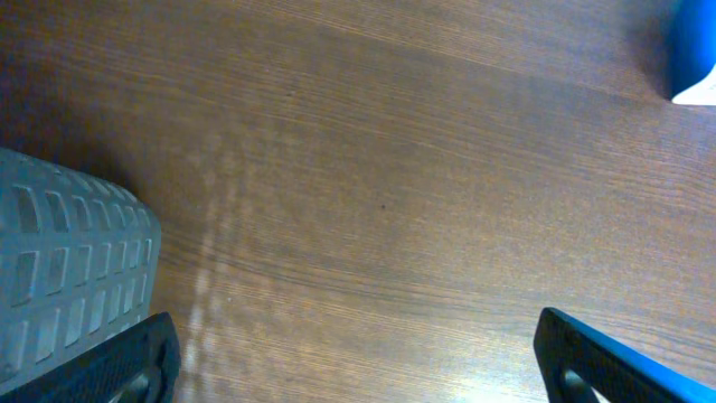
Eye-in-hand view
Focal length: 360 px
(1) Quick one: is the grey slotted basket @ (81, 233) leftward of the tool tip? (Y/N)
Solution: Y
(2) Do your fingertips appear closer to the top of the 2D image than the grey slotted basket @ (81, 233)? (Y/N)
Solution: N.
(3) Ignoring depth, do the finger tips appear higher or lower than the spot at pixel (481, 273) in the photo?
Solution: The finger tips are lower in the photo.
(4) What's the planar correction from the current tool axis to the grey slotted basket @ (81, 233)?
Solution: The gripper should go 17.4 centimeters to the left and 4.4 centimeters down.
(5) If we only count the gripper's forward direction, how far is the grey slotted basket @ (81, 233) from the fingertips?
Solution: Close to 12.2 centimeters.
